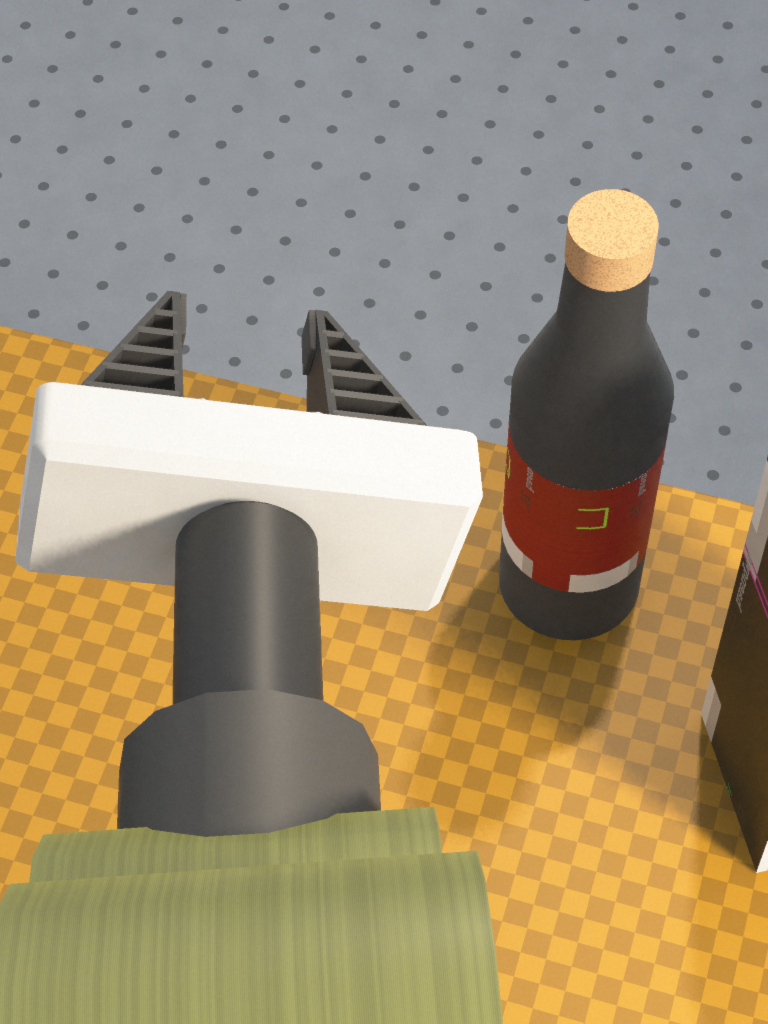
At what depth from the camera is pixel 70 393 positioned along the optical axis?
579 mm

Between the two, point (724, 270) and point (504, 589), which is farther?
point (724, 270)

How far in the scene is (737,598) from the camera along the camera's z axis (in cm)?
75.5

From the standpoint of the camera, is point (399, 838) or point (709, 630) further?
point (709, 630)

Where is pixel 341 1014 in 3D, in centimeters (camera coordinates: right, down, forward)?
(-0.8, 9.4, 38.6)

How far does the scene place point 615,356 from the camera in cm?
72.0

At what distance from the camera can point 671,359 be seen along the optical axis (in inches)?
81.56

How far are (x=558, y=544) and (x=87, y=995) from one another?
1.438 ft

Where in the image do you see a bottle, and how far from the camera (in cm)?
(587, 432), 74.1 cm

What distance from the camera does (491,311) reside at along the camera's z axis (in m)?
2.11

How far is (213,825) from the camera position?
49.9 cm

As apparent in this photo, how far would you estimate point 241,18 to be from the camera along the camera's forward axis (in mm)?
2335

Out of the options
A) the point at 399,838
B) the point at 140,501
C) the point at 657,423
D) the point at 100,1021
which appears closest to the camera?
the point at 100,1021

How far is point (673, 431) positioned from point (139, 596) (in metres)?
1.22

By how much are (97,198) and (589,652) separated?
1444 millimetres

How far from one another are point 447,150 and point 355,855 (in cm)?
180.3

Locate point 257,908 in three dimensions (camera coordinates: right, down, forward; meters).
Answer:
(-0.025, 0.078, 0.404)

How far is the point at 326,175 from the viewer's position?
220.8 centimetres
